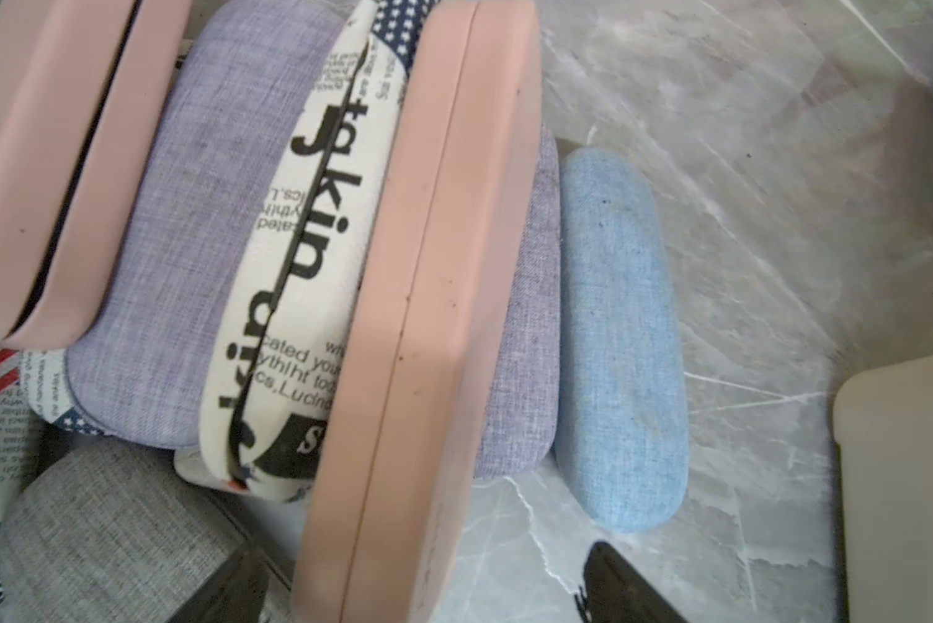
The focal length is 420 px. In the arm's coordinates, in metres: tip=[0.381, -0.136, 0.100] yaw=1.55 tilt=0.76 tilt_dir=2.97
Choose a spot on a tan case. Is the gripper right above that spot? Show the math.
Tan case: at (391, 493)
Where the gripper would land: (424, 568)
Gap right in the picture ~ -0.008 m
Gap up in the picture ~ 0.016 m
Picture right, in the arm's axes = (cos(yaw), sin(yaw)) = (cos(1.55), sin(1.55)) = (0.021, 1.000)
Picture up, in the arm's axes = (-sin(yaw), cos(yaw)) = (-1.000, 0.021)
Move = gap right * picture right + gap up * picture up = -0.008 * (0.021, 1.000) + 0.016 * (-1.000, 0.021) = (-0.016, -0.008) m
Target = tip + move = (0.381, -0.136) + (-0.016, -0.008) = (0.365, -0.144) m
Distance to move = sqrt((-0.016)**2 + (-0.008)**2) = 0.018 m
Lined up (within 0.02 m)? 0.018 < 0.02, so yes
